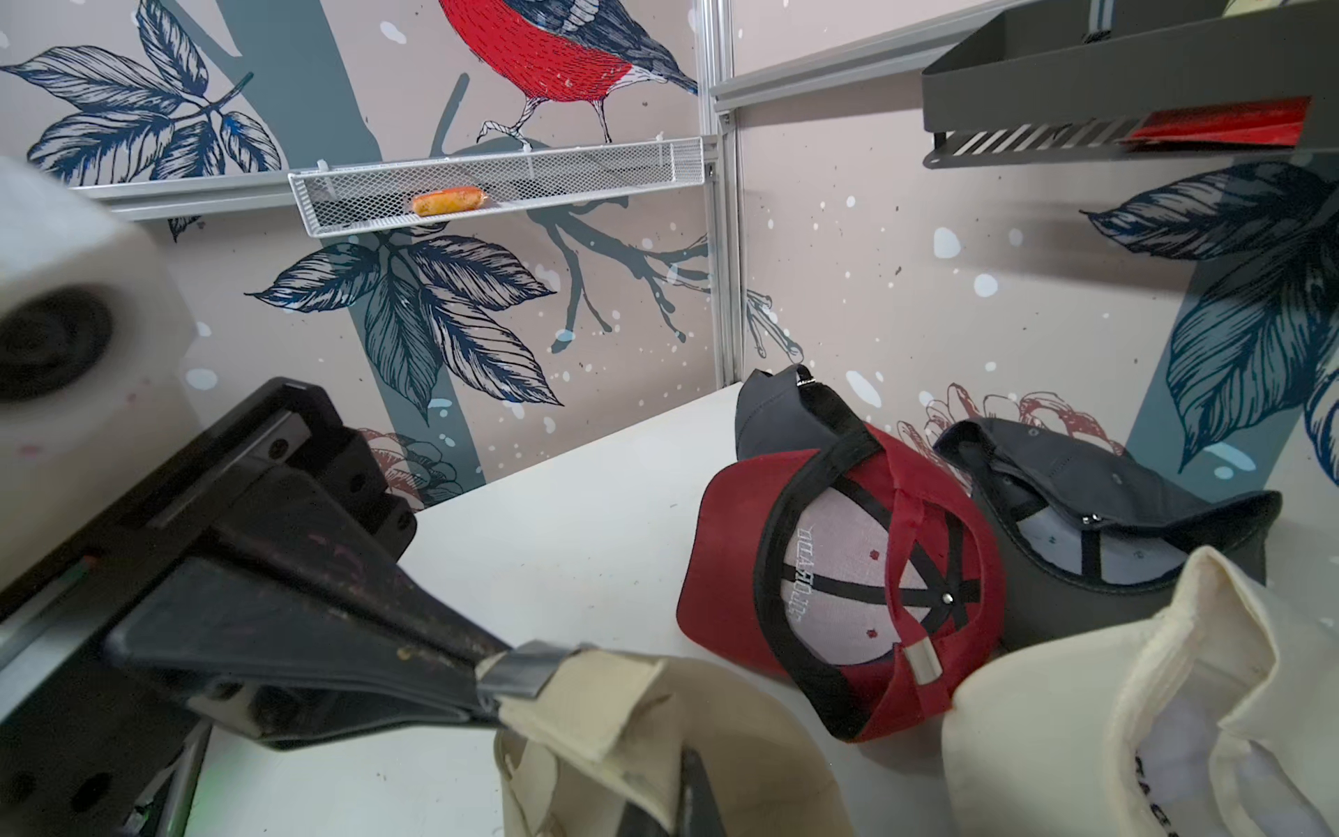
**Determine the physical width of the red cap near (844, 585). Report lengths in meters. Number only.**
0.173

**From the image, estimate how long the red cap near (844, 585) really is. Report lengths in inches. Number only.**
9.7

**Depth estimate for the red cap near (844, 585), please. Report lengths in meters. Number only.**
0.427

